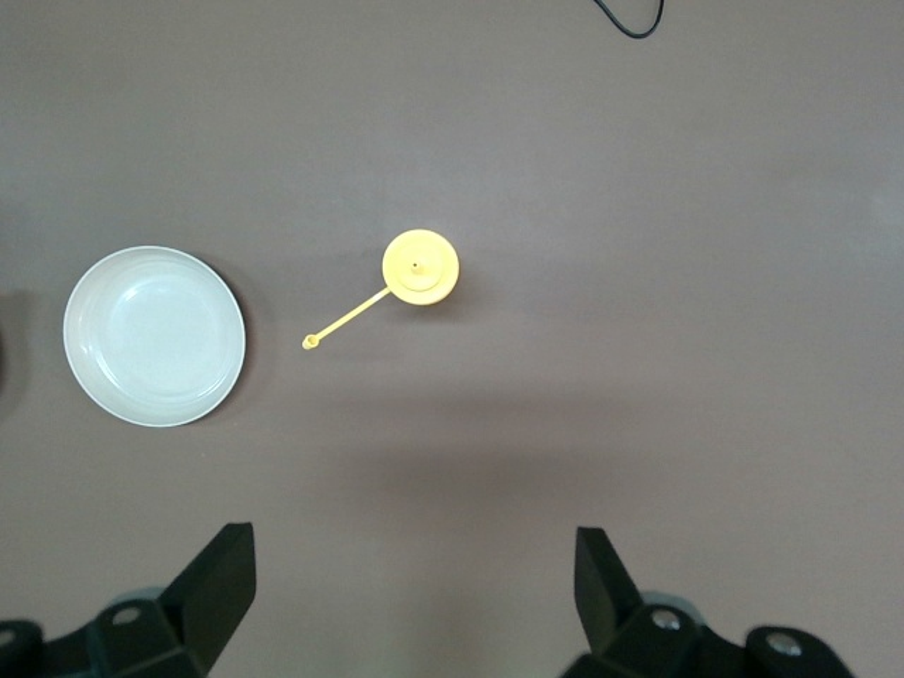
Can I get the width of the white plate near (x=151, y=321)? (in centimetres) About 20 centimetres.
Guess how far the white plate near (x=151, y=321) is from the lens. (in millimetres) About 609 millimetres.
